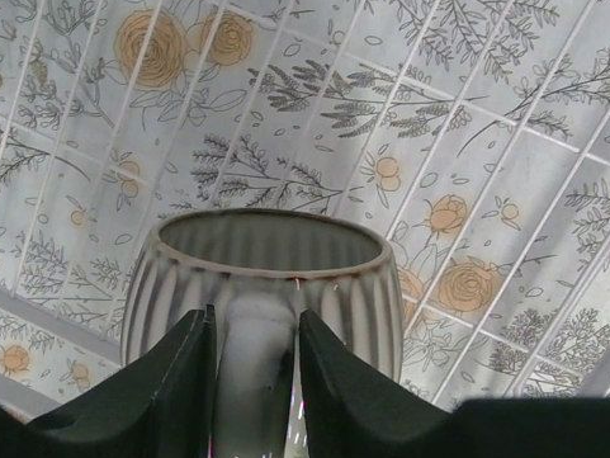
Input: Give me the range from the camera to pixel column 483, row 145.
1. 16.4 cm 2. 27.3 cm
Output: 2
Input: Give me the range from the camera to pixel column 263, row 34.
1. 27.3 cm 2. 47.3 cm
Output: 1
Input: Give me the range from the camera to pixel column 521, row 354.
1. 63.9 cm 2. 29.3 cm
Output: 2
Input: Give me the range from the camera to pixel column 318, row 152.
1. 28.2 cm 2. 18.5 cm
Output: 1
